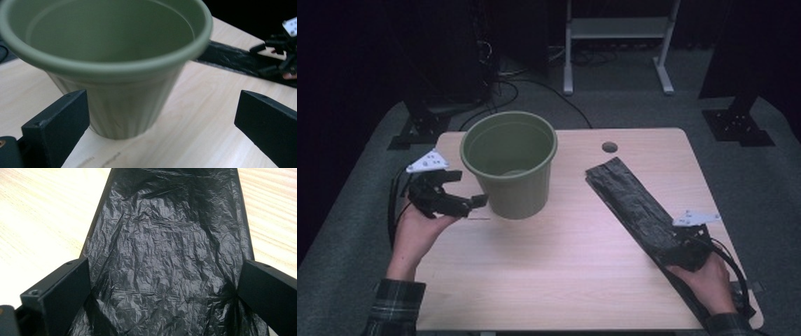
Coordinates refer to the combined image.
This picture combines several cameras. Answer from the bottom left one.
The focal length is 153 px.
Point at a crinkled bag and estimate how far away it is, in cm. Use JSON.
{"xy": [168, 255], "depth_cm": 9.5}
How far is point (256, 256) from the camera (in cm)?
10.0
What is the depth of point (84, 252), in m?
0.10
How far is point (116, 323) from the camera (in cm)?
7.8
